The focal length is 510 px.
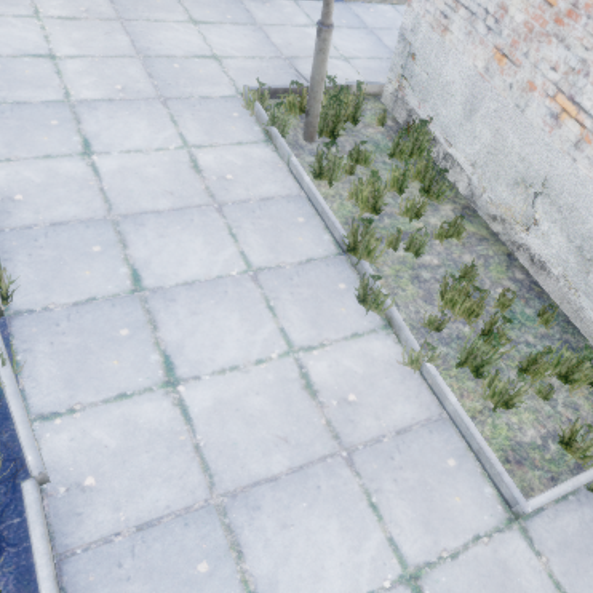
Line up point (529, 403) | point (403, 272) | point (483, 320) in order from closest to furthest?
point (529, 403) < point (483, 320) < point (403, 272)

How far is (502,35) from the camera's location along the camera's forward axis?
5515mm

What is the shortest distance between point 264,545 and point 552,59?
5.02 metres

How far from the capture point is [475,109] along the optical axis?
19.8 feet

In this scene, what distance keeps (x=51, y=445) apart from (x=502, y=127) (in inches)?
208

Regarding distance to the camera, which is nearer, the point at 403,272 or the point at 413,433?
the point at 413,433

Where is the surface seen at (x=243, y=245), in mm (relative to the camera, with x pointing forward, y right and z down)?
(5220, -485, -460)

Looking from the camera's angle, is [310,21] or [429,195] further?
[310,21]

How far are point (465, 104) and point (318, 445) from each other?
447cm

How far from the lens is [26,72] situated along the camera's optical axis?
263 inches

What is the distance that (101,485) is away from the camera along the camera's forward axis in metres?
3.41

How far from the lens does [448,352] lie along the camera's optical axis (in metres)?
4.62

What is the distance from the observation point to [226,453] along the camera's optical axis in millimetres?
3669

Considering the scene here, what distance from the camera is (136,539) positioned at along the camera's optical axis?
3189 millimetres

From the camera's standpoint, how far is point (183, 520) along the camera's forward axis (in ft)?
10.8

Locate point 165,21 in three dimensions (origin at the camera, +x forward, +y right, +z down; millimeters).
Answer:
(8196, -1786, -3809)

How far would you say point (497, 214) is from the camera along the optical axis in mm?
5930

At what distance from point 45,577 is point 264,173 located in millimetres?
4488

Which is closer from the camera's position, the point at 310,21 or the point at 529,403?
the point at 529,403

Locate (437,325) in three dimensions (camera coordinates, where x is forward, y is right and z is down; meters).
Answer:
(4.72, 1.34, 0.29)

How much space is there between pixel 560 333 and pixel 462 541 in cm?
262

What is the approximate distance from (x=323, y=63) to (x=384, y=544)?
16.2 feet

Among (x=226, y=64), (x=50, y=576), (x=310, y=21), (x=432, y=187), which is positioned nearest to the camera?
(x=50, y=576)
